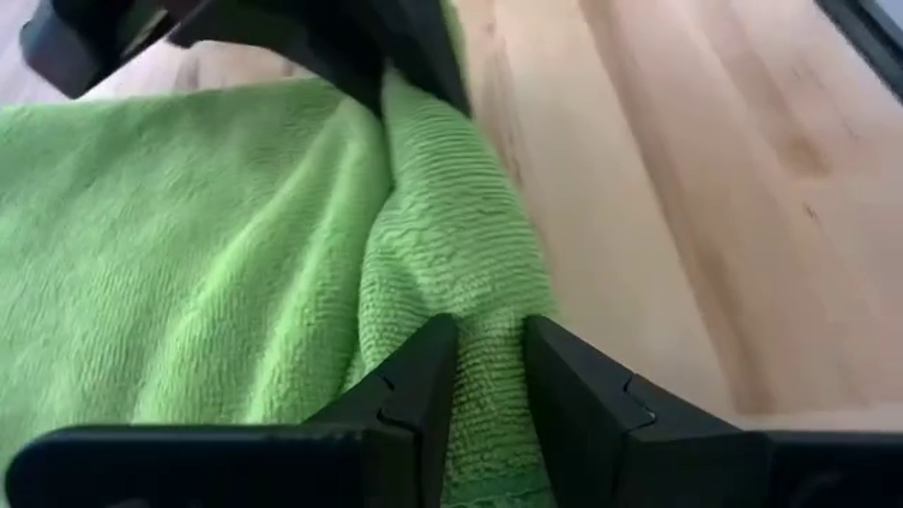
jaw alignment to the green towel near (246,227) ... Left: 77 mm, up: 14 mm.
